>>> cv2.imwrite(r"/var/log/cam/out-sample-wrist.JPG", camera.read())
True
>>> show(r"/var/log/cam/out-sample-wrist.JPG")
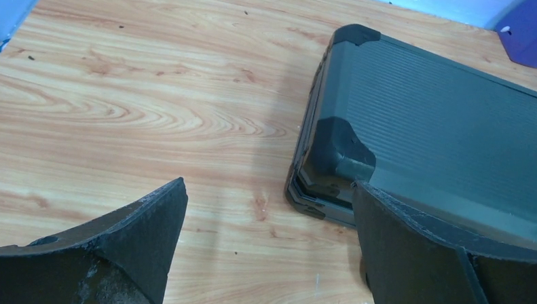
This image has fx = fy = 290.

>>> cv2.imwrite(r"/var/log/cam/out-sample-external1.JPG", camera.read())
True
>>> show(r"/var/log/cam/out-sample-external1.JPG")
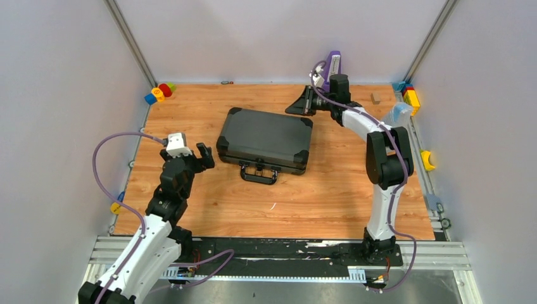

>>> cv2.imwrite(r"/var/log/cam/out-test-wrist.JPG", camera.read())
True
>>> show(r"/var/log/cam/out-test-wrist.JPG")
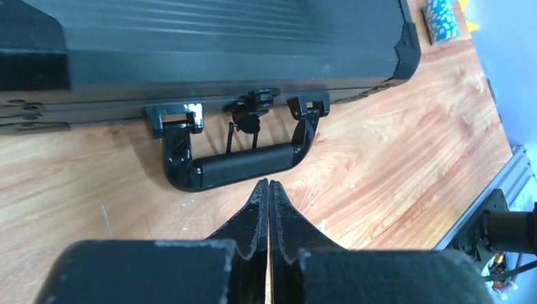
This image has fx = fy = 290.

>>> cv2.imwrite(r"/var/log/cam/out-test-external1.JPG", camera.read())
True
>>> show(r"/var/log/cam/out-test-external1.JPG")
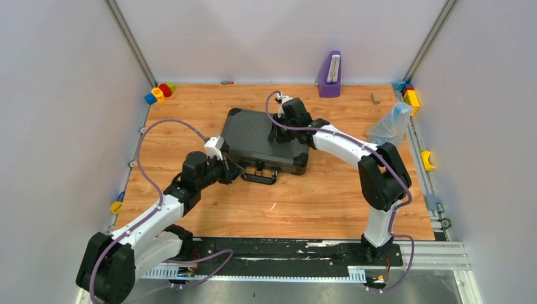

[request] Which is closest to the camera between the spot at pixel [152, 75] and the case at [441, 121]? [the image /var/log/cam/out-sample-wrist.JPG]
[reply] the case at [441, 121]
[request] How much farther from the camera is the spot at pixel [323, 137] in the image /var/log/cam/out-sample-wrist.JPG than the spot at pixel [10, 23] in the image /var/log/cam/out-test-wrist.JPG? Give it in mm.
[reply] 132mm
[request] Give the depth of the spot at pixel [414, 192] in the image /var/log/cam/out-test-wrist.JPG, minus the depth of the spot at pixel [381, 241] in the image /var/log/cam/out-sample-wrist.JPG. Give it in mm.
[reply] 284mm
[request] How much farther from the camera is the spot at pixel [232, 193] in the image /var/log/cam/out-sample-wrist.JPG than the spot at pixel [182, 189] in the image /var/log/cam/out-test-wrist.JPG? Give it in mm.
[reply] 104mm
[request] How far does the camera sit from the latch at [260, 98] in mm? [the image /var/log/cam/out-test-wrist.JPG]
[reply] 208mm
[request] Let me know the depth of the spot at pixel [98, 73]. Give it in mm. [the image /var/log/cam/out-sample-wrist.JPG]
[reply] 354mm
